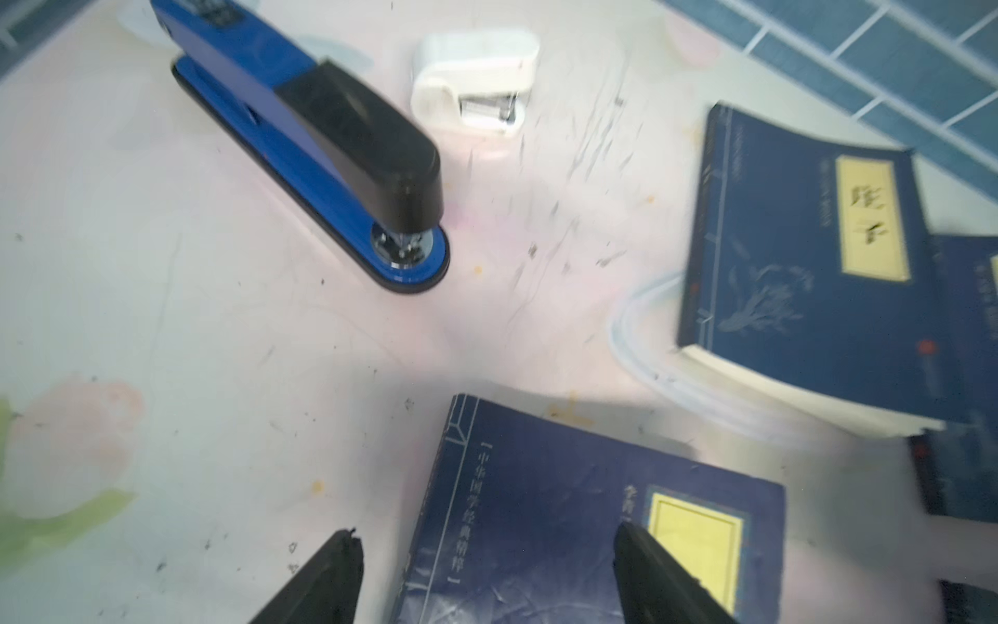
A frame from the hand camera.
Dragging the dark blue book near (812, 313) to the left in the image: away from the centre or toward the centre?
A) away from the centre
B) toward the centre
B)
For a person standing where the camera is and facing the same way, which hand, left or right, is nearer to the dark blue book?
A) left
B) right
B)
